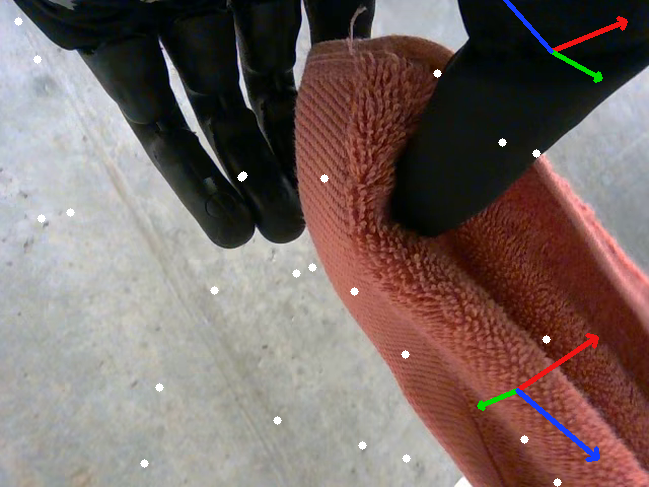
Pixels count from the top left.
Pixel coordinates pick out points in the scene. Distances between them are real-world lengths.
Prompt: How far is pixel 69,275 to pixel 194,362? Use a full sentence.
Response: distance from pixel 69,275 to pixel 194,362 is roughly 25.0 cm

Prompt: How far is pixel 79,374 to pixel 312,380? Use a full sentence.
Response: In the real scene, pixel 79,374 and pixel 312,380 are separated by 38.5 cm, point to point.

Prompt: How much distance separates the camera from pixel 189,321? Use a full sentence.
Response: The distance from the camera to pixel 189,321 comes out to 69.1 cm.

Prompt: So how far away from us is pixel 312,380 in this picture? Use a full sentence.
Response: The camera is separated from pixel 312,380 by 73.7 cm.

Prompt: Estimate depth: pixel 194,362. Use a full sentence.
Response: The distance from the camera to pixel 194,362 comes out to 67.9 cm.

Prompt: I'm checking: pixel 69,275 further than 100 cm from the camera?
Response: no

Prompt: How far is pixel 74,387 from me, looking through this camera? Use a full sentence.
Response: Looking through the camera, pixel 74,387 is about 61.6 cm away.

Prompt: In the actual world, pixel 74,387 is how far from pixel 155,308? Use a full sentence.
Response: A straight line from pixel 74,387 to pixel 155,308 would be 16.4 cm long.

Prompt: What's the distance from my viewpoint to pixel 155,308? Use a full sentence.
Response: Pixel 155,308 lies at roughly 67.9 cm from the camera.

